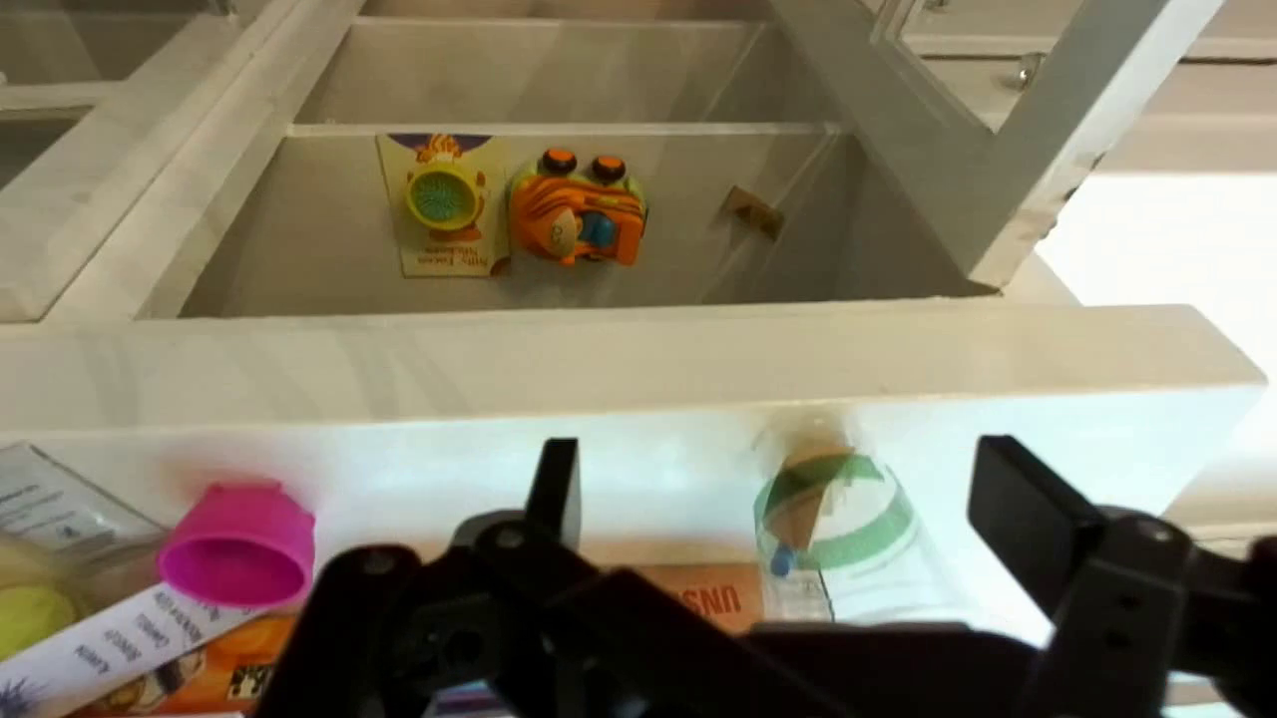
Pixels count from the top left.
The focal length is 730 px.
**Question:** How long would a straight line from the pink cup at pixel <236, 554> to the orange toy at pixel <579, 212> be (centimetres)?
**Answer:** approximately 39.3 cm

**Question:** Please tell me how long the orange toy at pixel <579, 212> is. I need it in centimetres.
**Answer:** approximately 12.1 cm

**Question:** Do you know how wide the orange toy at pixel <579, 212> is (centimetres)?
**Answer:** approximately 8.1 cm

